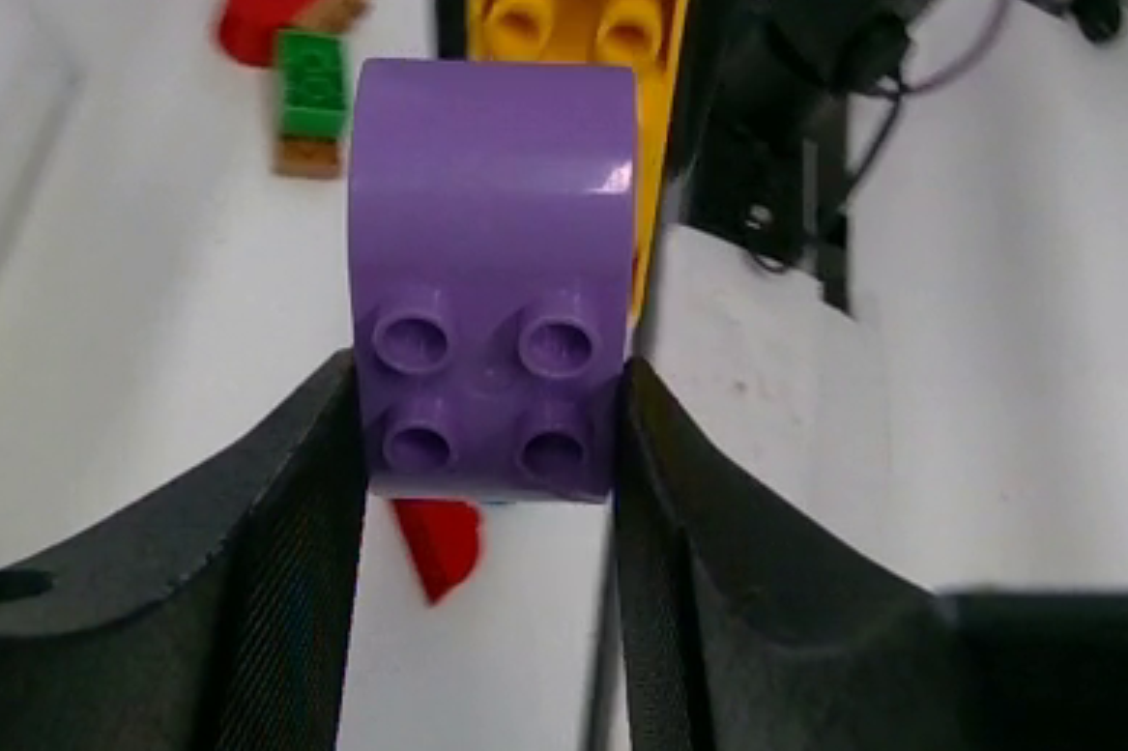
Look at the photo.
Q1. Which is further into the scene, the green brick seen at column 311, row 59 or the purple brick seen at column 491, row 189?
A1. The green brick is the farther one.

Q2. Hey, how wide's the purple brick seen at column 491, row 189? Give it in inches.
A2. Just about 1.2 in.

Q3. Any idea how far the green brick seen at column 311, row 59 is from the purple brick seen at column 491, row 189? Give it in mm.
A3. About 429 mm, straight-line.

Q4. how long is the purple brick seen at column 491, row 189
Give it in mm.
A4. My estimate is 54 mm.

